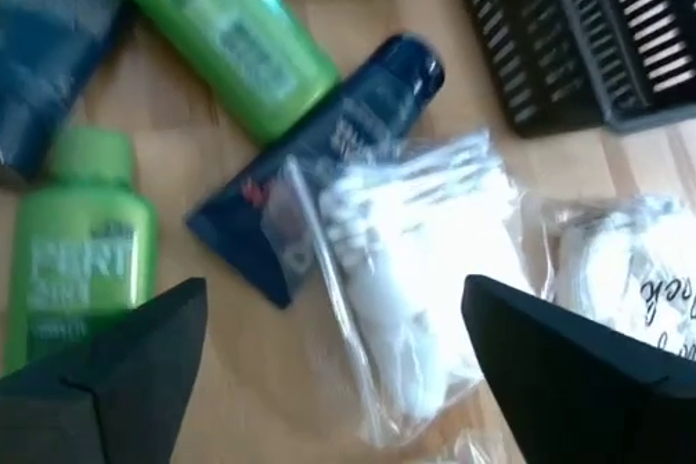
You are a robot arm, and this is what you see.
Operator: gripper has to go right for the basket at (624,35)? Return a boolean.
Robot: True
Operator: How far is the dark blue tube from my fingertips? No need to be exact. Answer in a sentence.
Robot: Measured from the fingertips, the dark blue tube is 0.06 m away.
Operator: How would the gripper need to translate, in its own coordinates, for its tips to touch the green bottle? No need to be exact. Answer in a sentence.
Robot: I can touch the green bottle with my fingertips by moving 0.07 m to the left, 0.00 m up and 0.00 m forward.
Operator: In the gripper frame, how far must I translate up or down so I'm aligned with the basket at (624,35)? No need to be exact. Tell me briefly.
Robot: It's 0.06 m up.
